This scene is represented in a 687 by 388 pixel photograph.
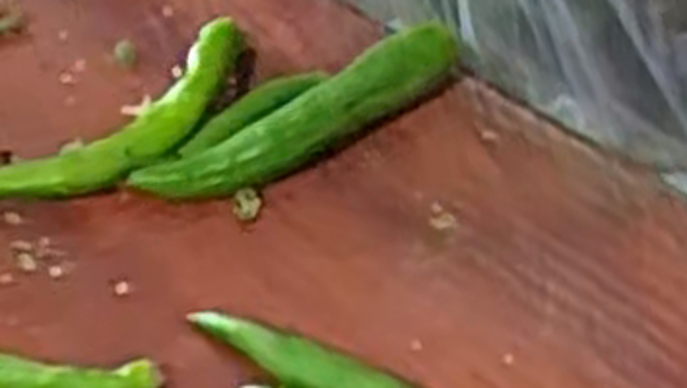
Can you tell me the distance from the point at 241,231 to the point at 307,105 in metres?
0.055

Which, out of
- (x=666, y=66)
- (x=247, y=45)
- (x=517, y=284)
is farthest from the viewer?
(x=247, y=45)

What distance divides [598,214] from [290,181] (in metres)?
0.120

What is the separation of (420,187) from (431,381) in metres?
0.081

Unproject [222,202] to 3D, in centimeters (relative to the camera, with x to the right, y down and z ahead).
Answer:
(-4.7, 0.3, 54.9)

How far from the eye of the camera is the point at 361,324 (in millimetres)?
511

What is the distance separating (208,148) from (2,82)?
0.112 m

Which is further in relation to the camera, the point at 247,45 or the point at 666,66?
the point at 247,45

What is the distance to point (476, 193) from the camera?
21.12 inches

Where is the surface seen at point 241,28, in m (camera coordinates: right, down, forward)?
(-0.043, -0.070, 0.599)

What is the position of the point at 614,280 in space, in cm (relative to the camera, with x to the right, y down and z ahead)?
(9.9, 3.2, 51.2)

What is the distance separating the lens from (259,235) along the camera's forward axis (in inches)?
21.19

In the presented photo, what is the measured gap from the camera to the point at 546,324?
50.4cm

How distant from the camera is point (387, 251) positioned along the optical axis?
52.5 centimetres

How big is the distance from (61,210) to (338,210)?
0.110m

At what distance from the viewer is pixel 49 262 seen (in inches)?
21.60

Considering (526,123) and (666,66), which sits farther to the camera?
(526,123)

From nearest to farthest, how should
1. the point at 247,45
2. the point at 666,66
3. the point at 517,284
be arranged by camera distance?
the point at 666,66
the point at 517,284
the point at 247,45

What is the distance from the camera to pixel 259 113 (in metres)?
0.558

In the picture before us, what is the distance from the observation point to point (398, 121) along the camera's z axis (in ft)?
1.847

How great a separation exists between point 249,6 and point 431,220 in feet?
0.491

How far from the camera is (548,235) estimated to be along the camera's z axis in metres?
0.524

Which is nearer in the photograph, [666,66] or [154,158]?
[666,66]
